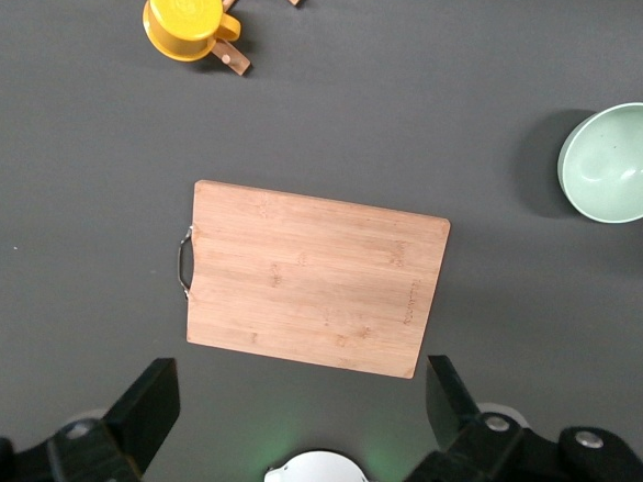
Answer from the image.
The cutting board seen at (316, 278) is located 16.0 in from the end effector's fingertips.
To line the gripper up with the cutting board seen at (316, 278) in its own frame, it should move 0.3 in to the left and 1.9 in down.
